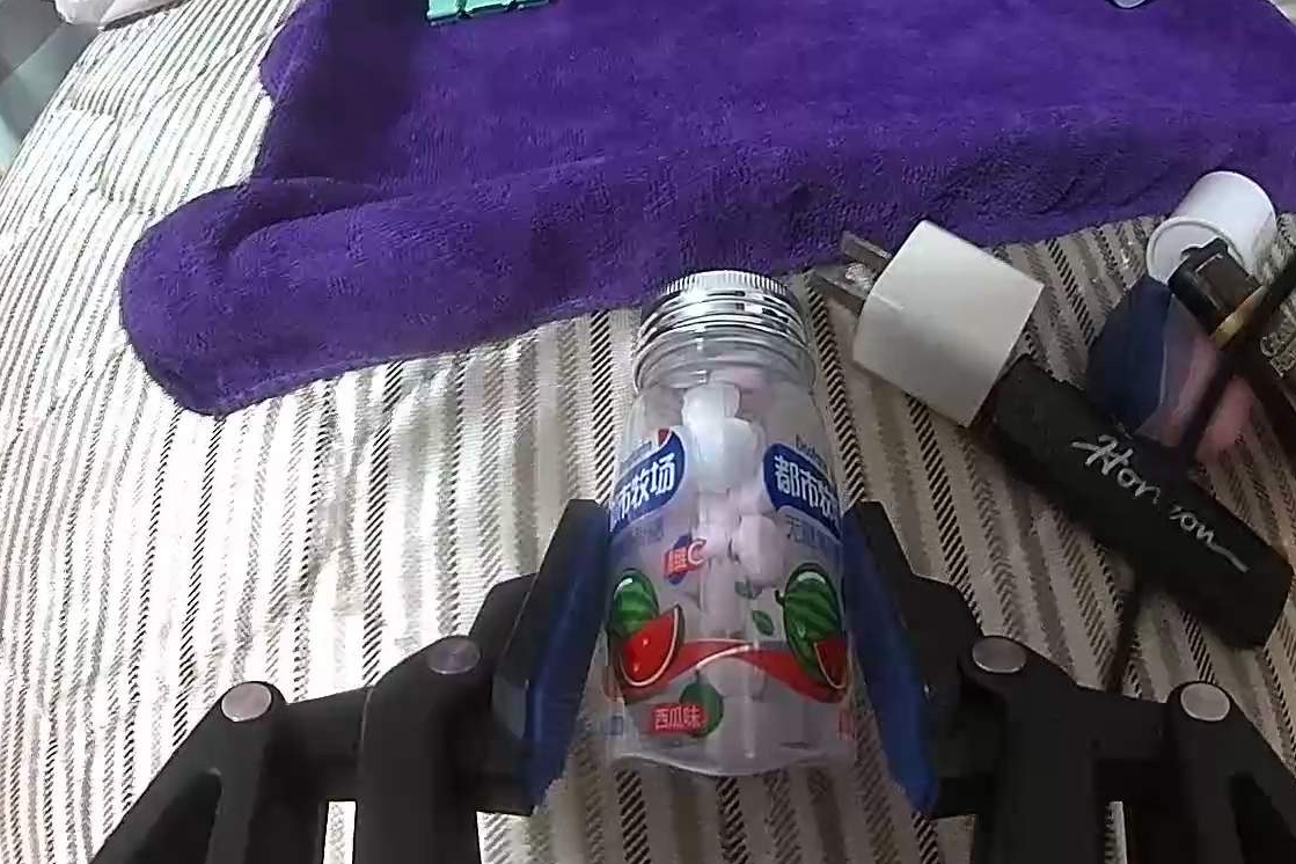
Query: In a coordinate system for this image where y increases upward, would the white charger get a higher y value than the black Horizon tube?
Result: yes
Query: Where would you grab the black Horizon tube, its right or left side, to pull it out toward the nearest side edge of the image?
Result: right
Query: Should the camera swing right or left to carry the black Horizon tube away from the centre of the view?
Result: left
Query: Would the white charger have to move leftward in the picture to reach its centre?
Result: yes
